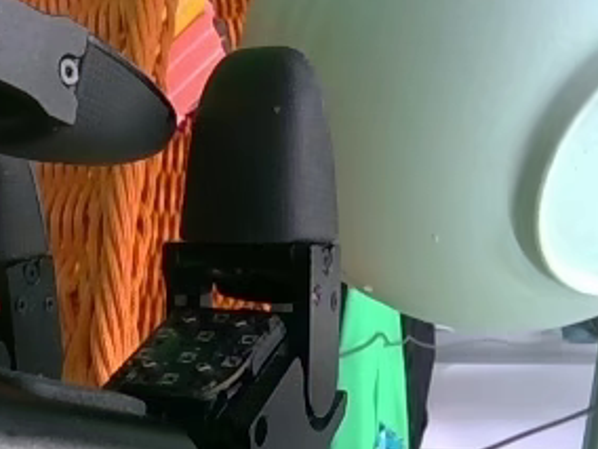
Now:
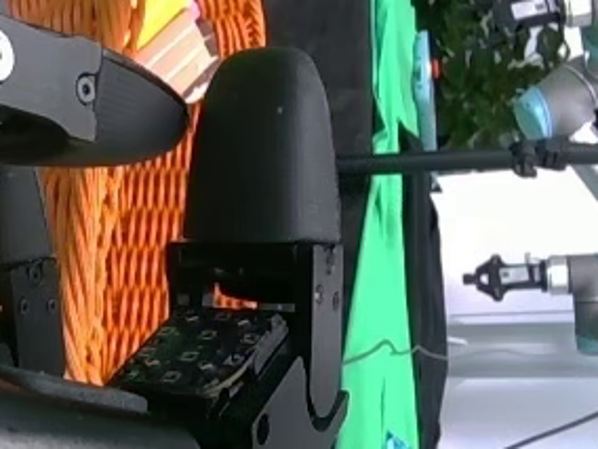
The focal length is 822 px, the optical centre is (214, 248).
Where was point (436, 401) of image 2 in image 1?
[424, 388]
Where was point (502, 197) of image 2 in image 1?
hidden
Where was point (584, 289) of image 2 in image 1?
hidden
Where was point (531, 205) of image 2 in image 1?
hidden
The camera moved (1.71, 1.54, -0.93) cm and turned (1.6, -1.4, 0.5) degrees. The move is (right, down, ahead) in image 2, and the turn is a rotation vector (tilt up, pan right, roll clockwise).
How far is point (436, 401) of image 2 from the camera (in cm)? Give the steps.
Same point in image 1: (424, 388)
Lens distortion: small
With the camera's turn undone = (424, 388) rotated by (-1.6, 1.4, -0.5) degrees = (448, 411)
Parallax in x = 448 - 436 = 12 px
Pixels from centre = 448 - 214 = 234 px
Depth = (focal length · move right - pixels from centre · move ahead) / parallax = (822 · 1.71 - 234 · (-0.93)) / 12 = (1405.62 - (-217.62)) / 12 = 1623.24 / 12 = 135.3 cm
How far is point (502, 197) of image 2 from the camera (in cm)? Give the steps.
Same point in image 1: hidden, so can't triangulate
Estimated depth ≈ 217.7 cm
